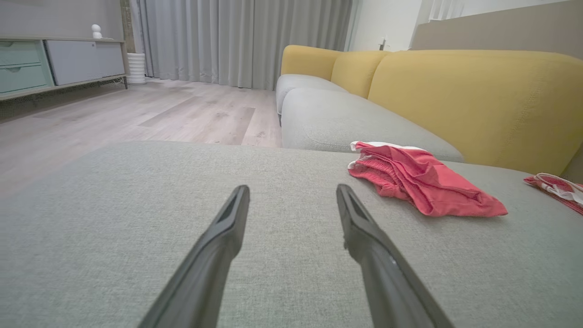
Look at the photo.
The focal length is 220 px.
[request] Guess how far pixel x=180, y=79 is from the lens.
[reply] 346.6 centimetres
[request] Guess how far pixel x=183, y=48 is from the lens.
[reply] 327.3 centimetres
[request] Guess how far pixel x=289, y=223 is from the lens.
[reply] 24.5 centimetres
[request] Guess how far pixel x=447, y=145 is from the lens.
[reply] 75.9 centimetres
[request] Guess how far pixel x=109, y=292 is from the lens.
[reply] 16.3 centimetres
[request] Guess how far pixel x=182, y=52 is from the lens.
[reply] 330.0 centimetres
